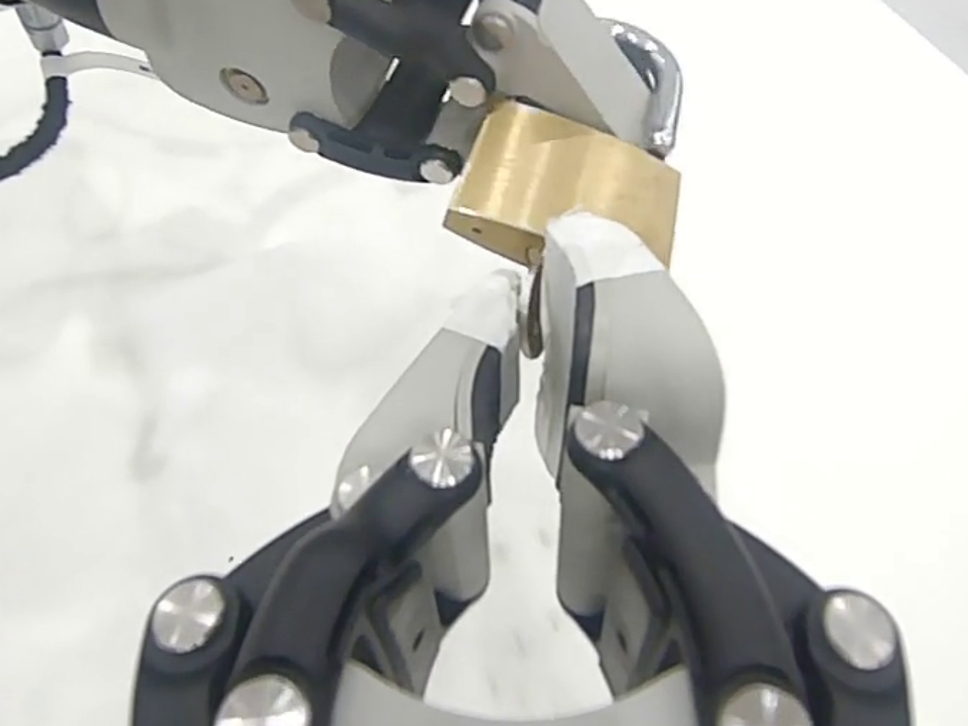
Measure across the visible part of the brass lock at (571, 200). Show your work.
Physical size ≈ 4.5 cm
Edges: (468, 164), (674, 237)
Size in pixels = √((674 − 468)² + (237 − 164)²) = 219 px
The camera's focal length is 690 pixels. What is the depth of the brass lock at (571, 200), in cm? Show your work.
Distance from the camera = focal length × physical size / size in pixels = 690 × 4.5 / 219 = 14.2 cm
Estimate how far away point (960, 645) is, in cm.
23.9
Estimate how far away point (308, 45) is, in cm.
13.9
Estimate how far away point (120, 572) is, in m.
0.24
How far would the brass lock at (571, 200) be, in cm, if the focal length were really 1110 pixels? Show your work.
Distance from the camera = focal length × physical size / size in pixels = 1110 × 4.5 / 219 = 22.8 cm
